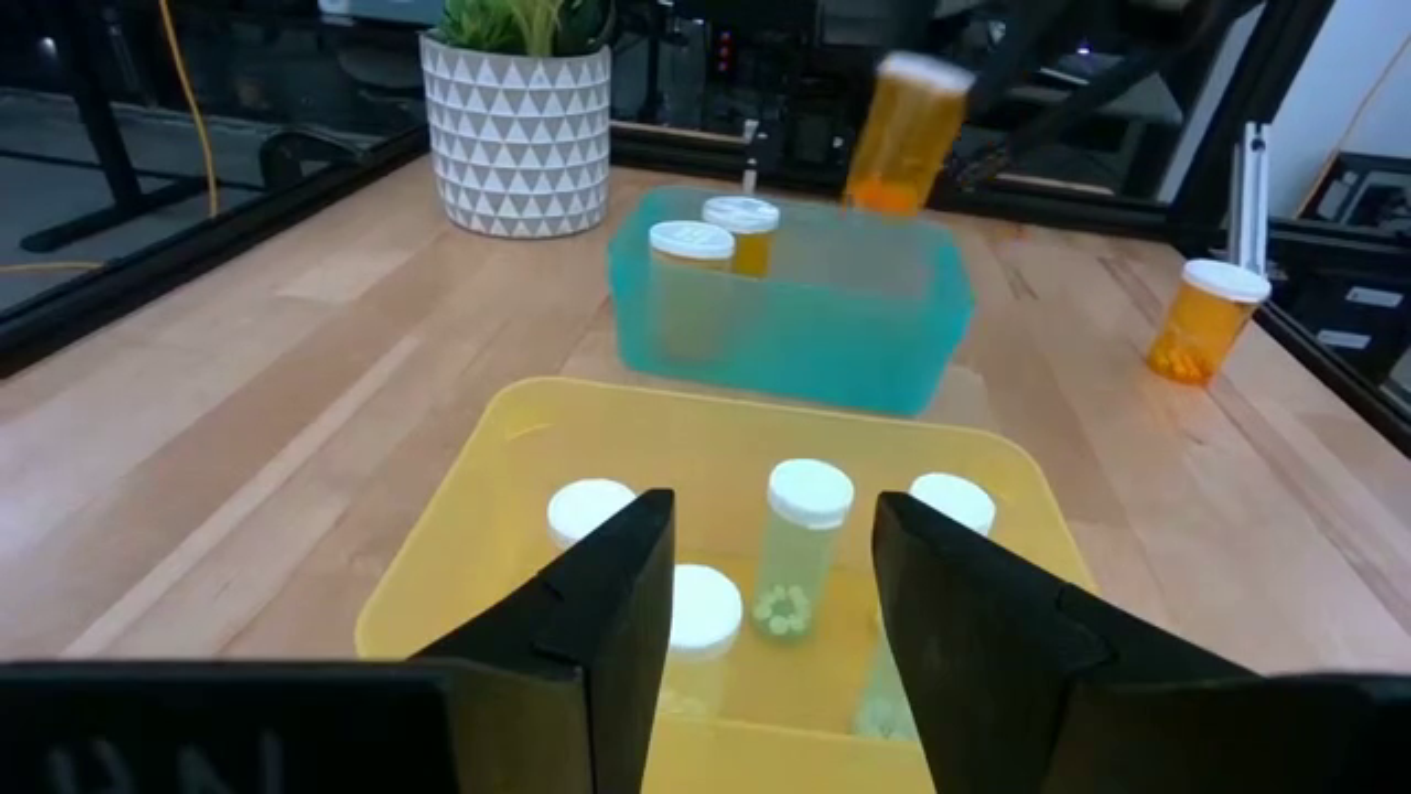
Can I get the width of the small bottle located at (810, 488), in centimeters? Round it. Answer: Around 2 centimeters.
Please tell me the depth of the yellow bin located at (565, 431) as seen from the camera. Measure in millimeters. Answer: Around 263 millimeters.
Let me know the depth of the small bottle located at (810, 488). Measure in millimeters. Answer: Around 226 millimeters.
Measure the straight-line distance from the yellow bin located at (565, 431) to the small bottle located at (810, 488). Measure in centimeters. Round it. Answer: Around 9 centimeters.
